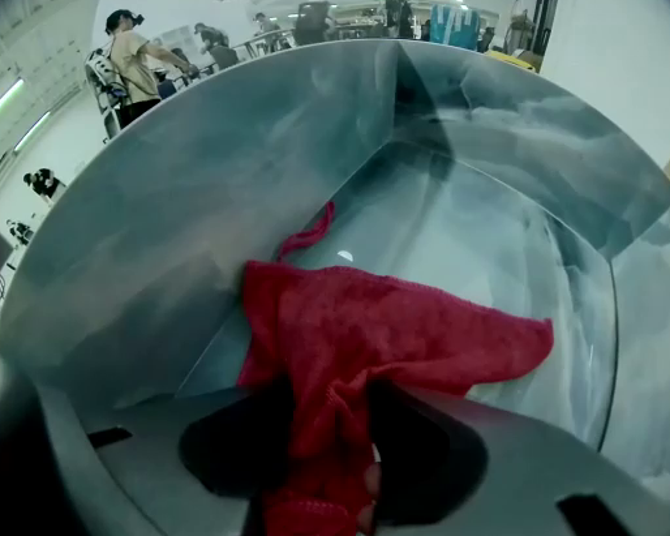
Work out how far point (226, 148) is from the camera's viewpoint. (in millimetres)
Approx. 77 mm
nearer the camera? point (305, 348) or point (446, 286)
Point (305, 348)
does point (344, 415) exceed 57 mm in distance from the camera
Yes
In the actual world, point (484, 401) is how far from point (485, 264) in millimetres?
Approx. 105 mm
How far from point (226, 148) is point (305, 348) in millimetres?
Approx. 105 mm
